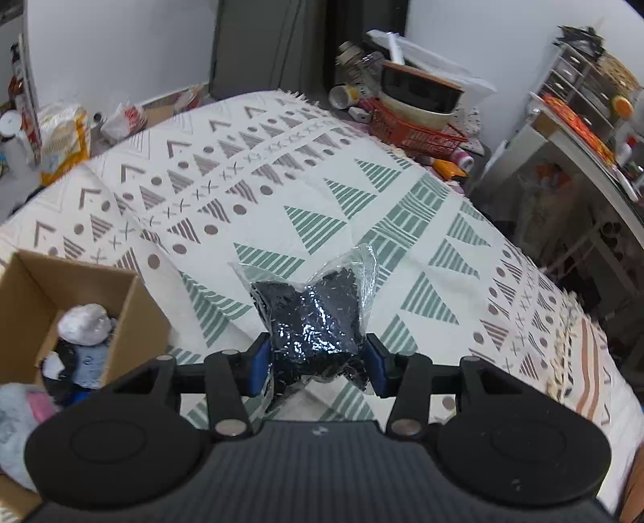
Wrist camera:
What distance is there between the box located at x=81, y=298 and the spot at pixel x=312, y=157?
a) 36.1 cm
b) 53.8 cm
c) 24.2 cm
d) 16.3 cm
a)
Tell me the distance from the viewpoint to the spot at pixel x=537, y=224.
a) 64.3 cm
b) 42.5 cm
a)
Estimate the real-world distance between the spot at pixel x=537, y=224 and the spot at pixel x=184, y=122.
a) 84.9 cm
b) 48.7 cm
a)
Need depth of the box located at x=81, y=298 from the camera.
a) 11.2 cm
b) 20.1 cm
b)
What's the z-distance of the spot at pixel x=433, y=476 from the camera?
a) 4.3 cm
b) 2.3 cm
a)
